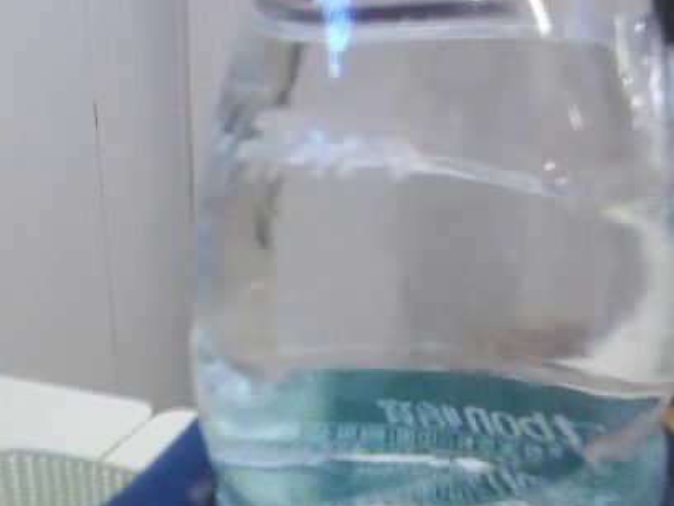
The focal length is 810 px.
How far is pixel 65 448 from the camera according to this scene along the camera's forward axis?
0.83 metres

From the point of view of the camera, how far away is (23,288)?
1.56m

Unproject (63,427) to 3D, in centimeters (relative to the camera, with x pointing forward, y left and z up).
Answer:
(87.4, 27.8, -17.8)

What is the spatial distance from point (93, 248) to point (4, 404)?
0.83 meters

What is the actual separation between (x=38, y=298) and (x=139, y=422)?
2.643 feet

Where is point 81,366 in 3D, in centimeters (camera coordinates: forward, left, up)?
(175.8, 52.4, -23.3)

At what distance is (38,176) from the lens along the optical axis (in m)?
1.54

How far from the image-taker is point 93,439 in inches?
33.44

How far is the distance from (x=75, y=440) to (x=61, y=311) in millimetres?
865

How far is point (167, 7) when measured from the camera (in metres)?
1.82

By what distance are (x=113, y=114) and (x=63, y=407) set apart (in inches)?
36.35

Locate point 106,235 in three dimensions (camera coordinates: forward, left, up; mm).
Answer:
(1757, 479, 38)

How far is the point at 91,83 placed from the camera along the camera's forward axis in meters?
1.63

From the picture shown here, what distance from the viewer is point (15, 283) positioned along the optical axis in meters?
1.54

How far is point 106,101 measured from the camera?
1.68 meters

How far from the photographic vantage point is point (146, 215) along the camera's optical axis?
1.88 m
